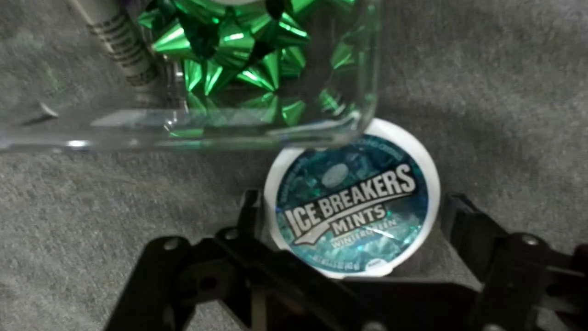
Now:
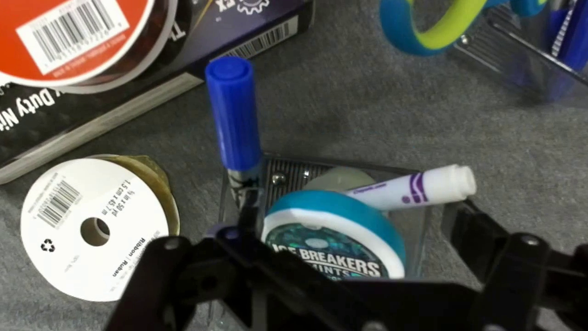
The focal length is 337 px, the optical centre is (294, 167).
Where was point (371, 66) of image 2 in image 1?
out of view
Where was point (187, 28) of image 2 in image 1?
out of view
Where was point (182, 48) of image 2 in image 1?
out of view
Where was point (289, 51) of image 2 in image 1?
out of view
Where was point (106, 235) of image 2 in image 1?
out of view
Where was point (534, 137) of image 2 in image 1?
out of view
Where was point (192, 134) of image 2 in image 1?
out of view
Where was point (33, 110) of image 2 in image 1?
out of view
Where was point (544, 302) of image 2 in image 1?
on the gripper
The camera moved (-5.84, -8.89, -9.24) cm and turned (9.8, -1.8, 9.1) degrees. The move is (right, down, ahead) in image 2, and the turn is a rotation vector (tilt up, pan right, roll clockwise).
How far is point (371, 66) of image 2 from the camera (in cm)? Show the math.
Match in image 1: out of view, so can't triangulate
Depth by eye ≈ 22.4 cm
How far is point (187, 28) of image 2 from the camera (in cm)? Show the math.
Match in image 1: out of view, so can't triangulate
Depth by eye ≈ 16.5 cm
